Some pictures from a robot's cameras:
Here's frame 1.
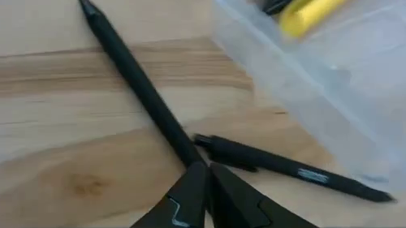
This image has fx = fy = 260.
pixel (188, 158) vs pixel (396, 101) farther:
pixel (396, 101)
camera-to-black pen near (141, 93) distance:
135 millimeters
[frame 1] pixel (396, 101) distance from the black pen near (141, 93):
178 millimeters
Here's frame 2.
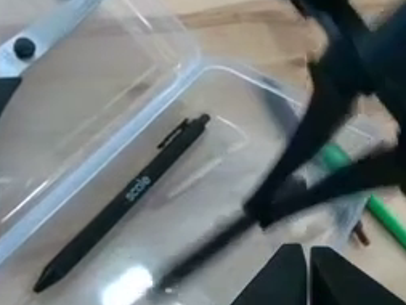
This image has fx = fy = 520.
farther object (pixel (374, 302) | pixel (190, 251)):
pixel (190, 251)
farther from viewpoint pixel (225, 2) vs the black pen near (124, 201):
pixel (225, 2)
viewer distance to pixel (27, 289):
248 millimeters
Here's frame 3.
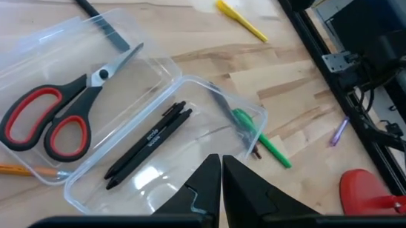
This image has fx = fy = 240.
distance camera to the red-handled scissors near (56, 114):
243 millimeters
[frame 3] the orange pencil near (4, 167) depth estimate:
204 millimeters
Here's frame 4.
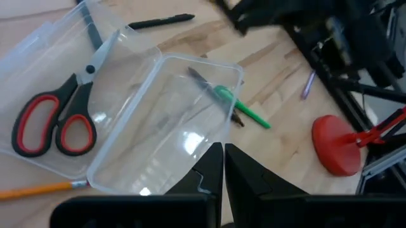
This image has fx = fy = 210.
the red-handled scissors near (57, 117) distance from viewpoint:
227 millimeters
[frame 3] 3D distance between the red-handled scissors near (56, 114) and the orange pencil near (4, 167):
66 millimeters
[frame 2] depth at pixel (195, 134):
324 millimeters
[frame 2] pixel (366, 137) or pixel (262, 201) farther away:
pixel (366, 137)
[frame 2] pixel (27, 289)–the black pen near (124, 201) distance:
65 millimeters
